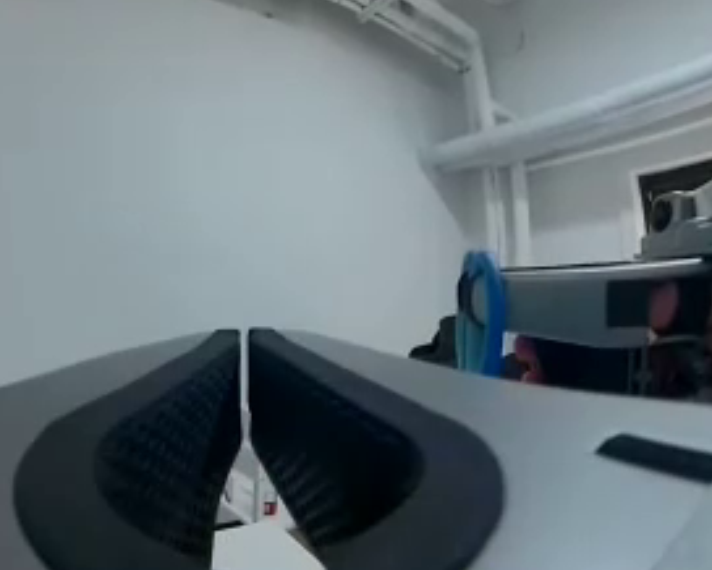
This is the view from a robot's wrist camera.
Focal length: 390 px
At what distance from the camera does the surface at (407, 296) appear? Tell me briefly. The camera depth at the surface at (407, 296) is 2.40 m.
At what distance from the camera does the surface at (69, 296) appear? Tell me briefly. The camera depth at the surface at (69, 296) is 1.20 m.
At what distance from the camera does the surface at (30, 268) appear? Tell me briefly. The camera depth at the surface at (30, 268) is 1.10 m.
